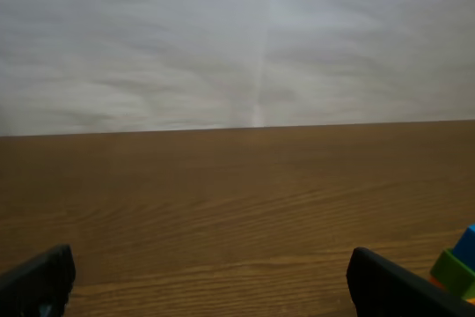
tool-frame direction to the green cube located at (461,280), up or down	down
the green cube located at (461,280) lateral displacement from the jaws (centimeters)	19 right
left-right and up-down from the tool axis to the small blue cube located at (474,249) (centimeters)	19 right, 8 down
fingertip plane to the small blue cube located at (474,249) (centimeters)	10
